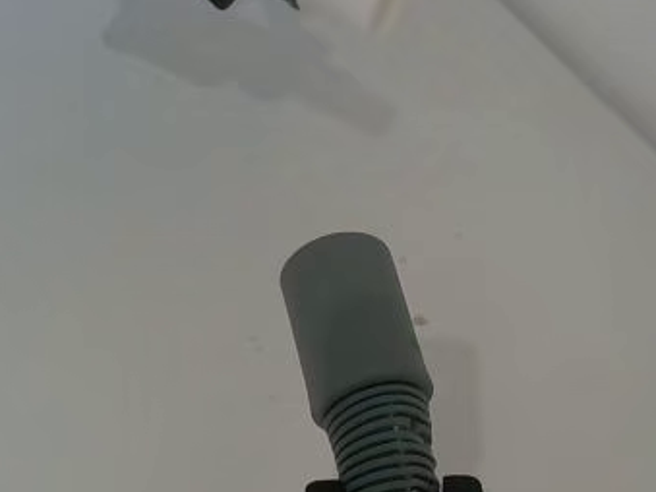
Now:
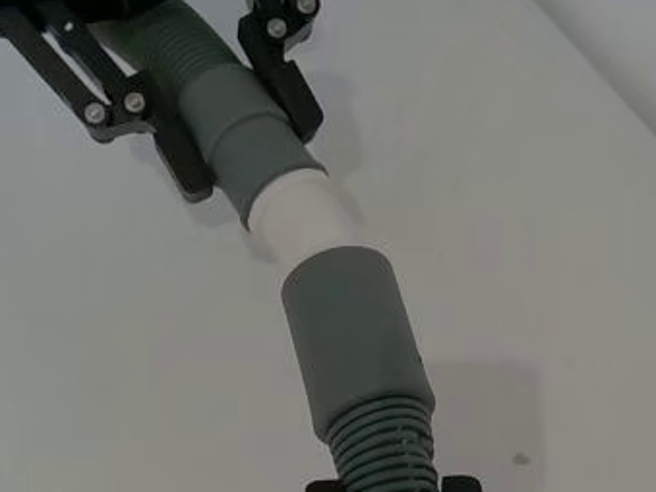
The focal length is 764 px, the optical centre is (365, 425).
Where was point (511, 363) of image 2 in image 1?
[404, 236]
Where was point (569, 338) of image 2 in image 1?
[456, 210]
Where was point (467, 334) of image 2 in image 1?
[361, 213]
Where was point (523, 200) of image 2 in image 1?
[404, 90]
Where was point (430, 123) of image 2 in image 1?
[310, 23]
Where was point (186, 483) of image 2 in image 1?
[108, 367]
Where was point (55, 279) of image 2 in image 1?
out of view
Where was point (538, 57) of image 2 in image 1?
out of view
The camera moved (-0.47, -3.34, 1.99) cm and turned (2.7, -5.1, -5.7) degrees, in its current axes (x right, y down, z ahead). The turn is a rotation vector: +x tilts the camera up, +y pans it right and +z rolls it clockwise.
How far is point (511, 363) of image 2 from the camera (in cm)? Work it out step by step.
Match in image 1: (404, 236)
Lens distortion: small
Corrected for the turn = (404, 236) rotated by (-2.7, 5.1, 5.7) degrees = (489, 280)
Shift in y = 280 − 363 = -83 px
Pixels from centre = 280 − 425 = -145 px
Depth = (focal length × move down − pixels from centre × move ahead) / shift = (764 × (-3.34) − (-145) × 1.99) / (-83) = (-2551.76 − (-288.55)) / (-83) = -2263.21 / (-83) = 27.3 cm
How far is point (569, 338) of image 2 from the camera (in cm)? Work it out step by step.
Match in image 1: (456, 210)
Lens distortion: small
Corrected for the turn = (456, 210) rotated by (-2.7, 5.1, 5.7) degrees = (544, 259)
Shift in y = 259 − 338 = -79 px
Pixels from centre = 259 − 425 = -166 px
Depth = (focal length × move down − pixels from centre × move ahead) / shift = (764 × (-3.34) − (-166) × 1.99) / (-79) = (-2551.76 − (-330.34)) / (-79) = -2221.42 / (-79) = 28.1 cm
